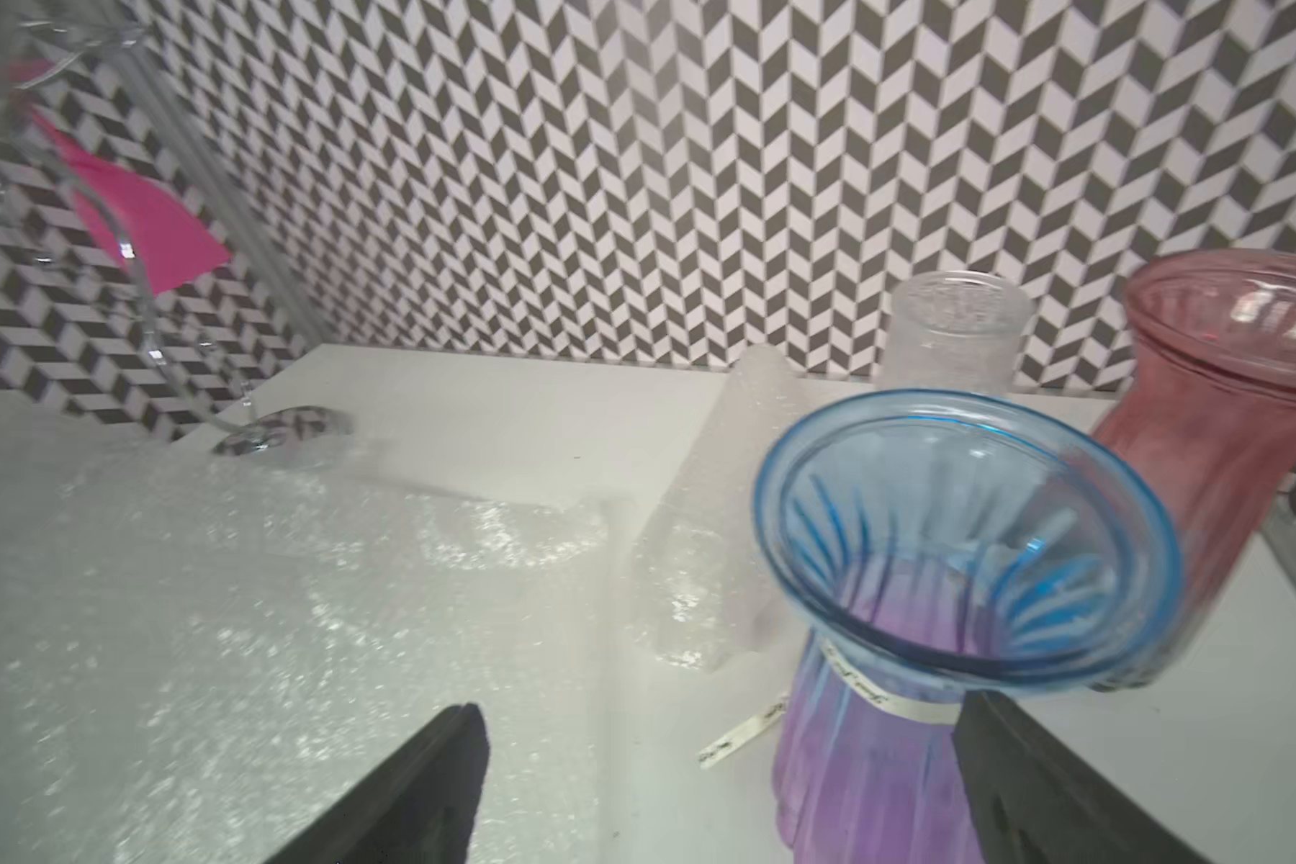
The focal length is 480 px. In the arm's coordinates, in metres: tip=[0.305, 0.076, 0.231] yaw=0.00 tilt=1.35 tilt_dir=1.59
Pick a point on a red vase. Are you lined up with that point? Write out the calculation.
Red vase: pixel (1238, 316)
Spot straight below the gripper: below the picture
Offset right in the picture ~ 0.245 m
Offset up in the picture ~ 0.162 m
Picture right, in the arm's axes = (cos(yaw), sin(yaw)) = (cos(0.00), sin(0.00)) = (1.000, 0.000)
Picture up, in the arm's axes = (-sin(yaw), cos(yaw)) = (0.000, 1.000)
Move = offset right * picture right + offset up * picture up = 0.245 * (1.000, 0.000) + 0.162 * (0.000, 1.000) = (0.245, 0.162) m
New position = tip + move = (0.305, 0.076) + (0.245, 0.162) = (0.550, 0.238) m
Length of the move = sqrt(0.245**2 + 0.162**2) = 0.294 m
Lined up (within 0.02 m)? 0.294 >= 0.02, so no
